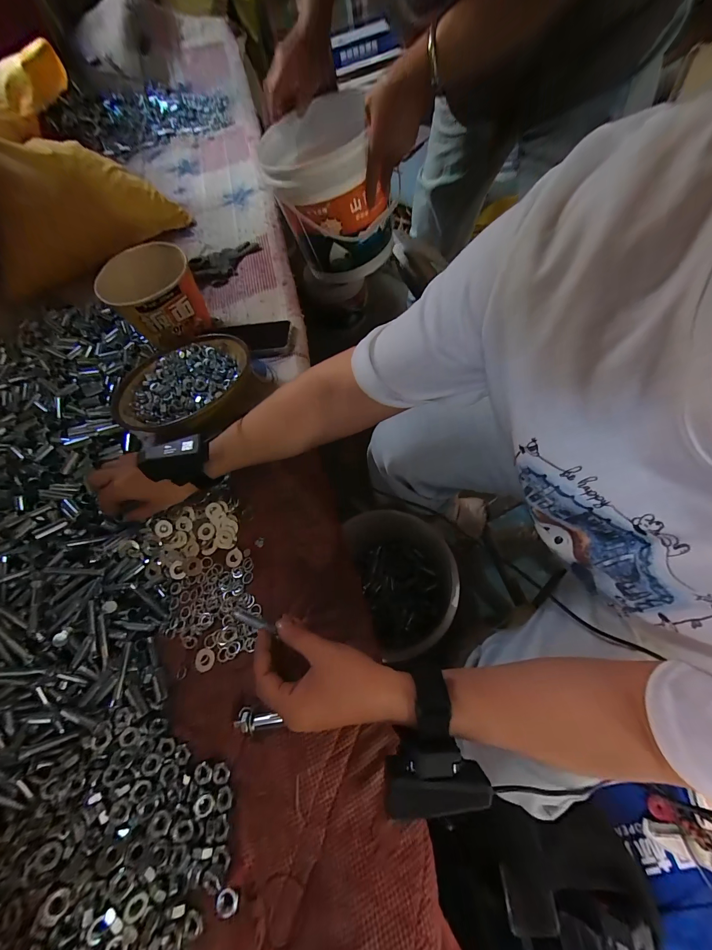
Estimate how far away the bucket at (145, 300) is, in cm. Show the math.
Endpoints: (129, 249), (170, 345)
True span ≈ 17.5 cm
Apparent span = √((170 − 129)² + (345 − 249)²) = 104 px
Focal length ≈ 340 px
Distance from the camera = focal length × true span ÷ apparent span = 340 × 17.5 ÷ 104 = 57.2 cm
